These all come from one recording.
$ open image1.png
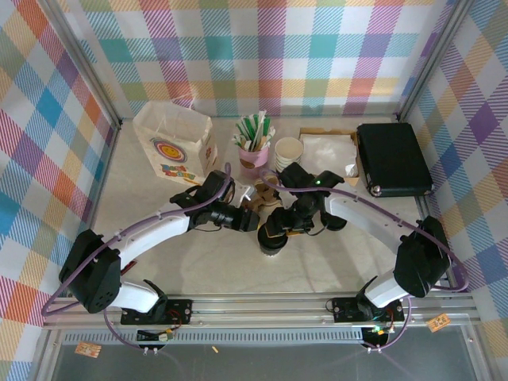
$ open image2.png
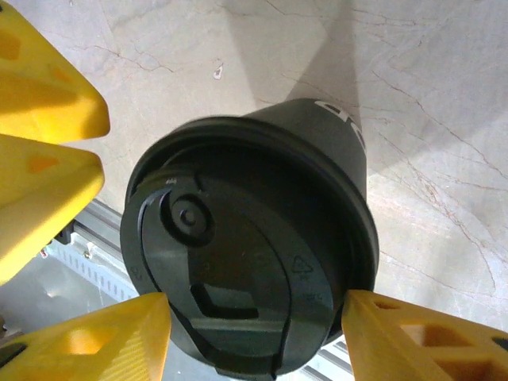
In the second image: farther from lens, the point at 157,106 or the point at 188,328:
the point at 157,106
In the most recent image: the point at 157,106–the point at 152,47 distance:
40 mm
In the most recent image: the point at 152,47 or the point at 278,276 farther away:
the point at 152,47
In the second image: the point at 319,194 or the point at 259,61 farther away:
the point at 259,61
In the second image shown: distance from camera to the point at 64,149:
76 mm
